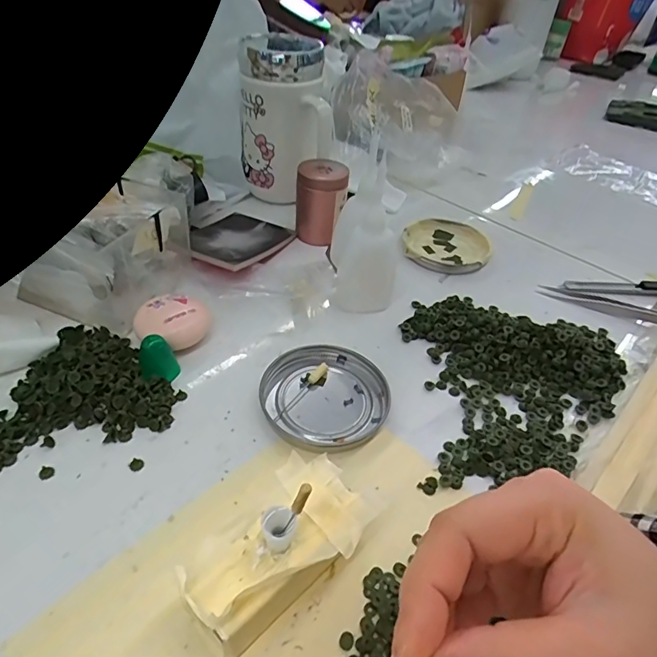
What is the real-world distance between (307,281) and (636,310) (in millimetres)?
264

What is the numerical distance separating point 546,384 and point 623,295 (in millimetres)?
152

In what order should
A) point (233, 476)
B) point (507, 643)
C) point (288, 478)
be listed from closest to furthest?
point (507, 643)
point (288, 478)
point (233, 476)

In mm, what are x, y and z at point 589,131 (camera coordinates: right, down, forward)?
(453, -341, 827)

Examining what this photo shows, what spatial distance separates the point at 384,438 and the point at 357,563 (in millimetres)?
75

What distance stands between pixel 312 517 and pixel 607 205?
0.560m

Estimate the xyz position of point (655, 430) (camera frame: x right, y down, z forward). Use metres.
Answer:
(0.201, 0.063, 0.292)

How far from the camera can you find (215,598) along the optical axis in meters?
0.185

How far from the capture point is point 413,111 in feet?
1.837

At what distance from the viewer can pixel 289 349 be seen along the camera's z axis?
33.2 centimetres

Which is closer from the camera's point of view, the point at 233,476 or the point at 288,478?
the point at 288,478

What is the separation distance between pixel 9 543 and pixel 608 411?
345 millimetres

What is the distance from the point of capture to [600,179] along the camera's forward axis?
0.600 metres

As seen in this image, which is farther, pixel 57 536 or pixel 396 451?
pixel 396 451

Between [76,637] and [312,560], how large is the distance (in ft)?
0.340

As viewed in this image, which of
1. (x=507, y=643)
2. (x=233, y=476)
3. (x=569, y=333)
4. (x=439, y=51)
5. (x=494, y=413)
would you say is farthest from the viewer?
(x=439, y=51)

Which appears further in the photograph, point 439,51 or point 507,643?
point 439,51

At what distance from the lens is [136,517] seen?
0.238 metres

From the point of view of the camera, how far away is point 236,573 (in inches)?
7.57

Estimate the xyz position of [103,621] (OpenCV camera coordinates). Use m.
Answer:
(-0.096, 0.126, 0.204)

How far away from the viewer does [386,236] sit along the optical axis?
336mm

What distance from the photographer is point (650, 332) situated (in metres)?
0.379

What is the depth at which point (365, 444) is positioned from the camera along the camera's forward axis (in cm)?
28.0
